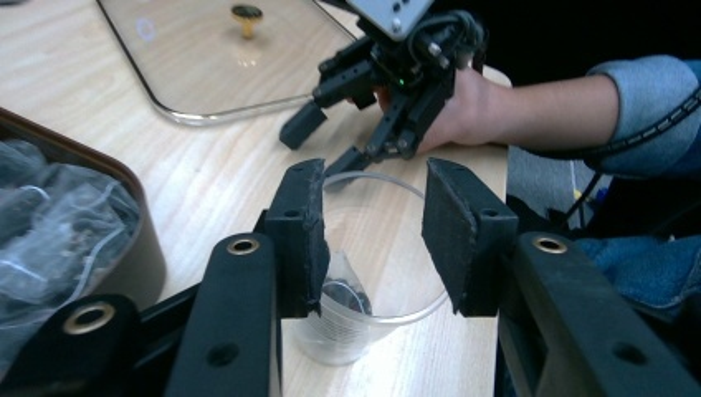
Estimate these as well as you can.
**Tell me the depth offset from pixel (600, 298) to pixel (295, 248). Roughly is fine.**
Approximately 0.02 m.

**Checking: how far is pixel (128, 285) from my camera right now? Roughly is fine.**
Approximately 0.16 m.

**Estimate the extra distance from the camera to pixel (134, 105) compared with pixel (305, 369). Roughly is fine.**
Approximately 0.10 m.

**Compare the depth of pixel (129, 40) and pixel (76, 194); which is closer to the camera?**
Pixel (76, 194).

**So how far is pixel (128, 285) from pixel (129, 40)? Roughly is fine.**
Approximately 0.29 m.

